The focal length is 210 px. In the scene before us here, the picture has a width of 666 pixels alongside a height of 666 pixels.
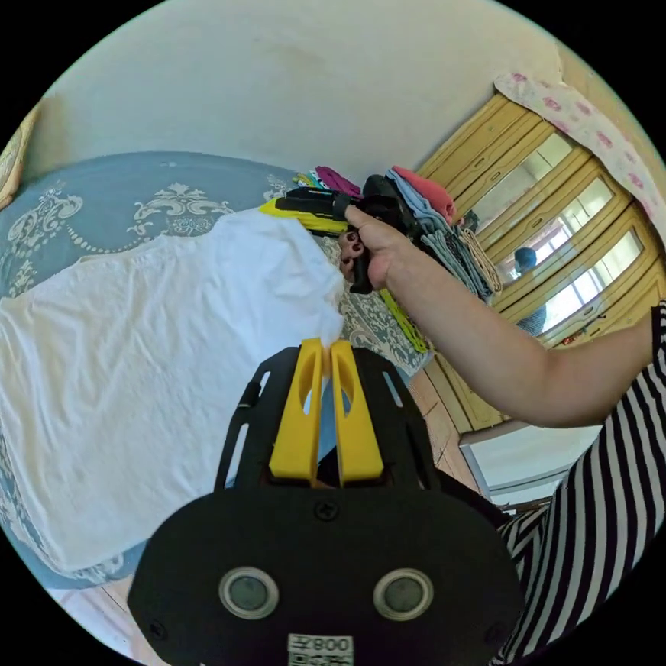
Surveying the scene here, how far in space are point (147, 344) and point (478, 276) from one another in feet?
3.667

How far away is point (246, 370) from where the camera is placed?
295mm

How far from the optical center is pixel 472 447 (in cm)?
145.7

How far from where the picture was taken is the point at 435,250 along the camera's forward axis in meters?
0.949

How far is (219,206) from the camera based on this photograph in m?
0.473

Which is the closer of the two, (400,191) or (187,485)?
(187,485)

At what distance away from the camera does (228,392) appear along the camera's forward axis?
265 mm

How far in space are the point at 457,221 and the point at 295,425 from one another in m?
1.631

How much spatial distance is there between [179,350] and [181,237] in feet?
0.790

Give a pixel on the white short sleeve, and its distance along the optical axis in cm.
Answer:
(148, 373), 21.3 cm

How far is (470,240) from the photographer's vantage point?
2.715ft

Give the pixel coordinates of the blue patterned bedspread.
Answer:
[95,189]

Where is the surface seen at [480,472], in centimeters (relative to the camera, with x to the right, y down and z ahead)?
(135.5, 122.6, 140.5)

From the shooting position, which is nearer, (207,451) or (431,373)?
(207,451)

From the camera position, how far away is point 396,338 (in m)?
0.579

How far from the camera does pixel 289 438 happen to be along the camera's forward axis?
0.068 metres

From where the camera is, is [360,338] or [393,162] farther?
[393,162]

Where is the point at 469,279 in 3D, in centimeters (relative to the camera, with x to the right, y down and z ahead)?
(61.6, -24.7, 84.8)

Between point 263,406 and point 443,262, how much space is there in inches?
41.79
